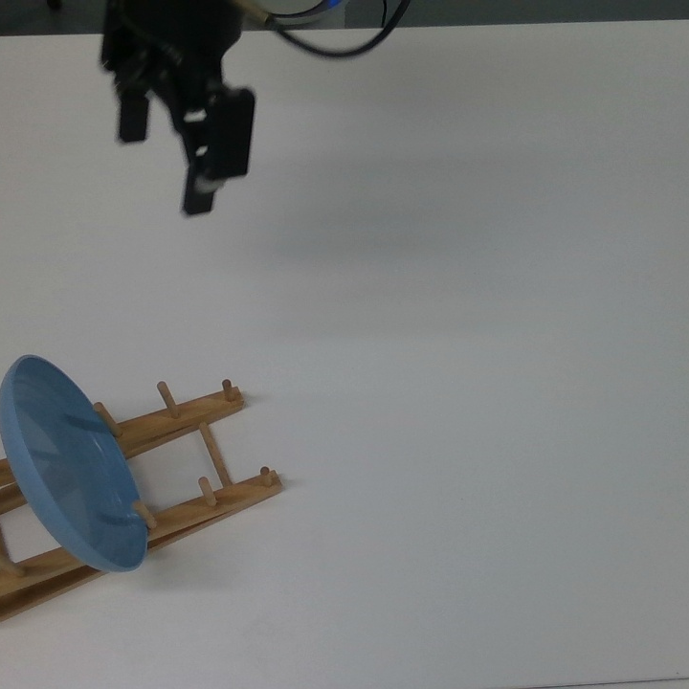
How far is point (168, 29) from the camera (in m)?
0.504
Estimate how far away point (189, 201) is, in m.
0.579
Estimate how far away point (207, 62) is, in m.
0.524
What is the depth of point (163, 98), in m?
0.561
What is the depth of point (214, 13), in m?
0.504
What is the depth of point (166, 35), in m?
0.507
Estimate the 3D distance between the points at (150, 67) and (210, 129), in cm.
7.7
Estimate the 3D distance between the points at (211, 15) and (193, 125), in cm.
7.2
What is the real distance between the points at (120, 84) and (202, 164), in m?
0.104
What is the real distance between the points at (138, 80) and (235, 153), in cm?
10.1
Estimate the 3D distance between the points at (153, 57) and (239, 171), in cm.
9.2
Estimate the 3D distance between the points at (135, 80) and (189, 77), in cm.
7.5
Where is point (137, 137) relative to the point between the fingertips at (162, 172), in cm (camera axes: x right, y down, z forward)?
-2.3, -3.0, 2.0
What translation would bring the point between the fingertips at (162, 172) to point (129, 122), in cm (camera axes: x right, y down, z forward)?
-2.5, -3.8, 0.7
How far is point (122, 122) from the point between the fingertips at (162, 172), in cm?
4.7
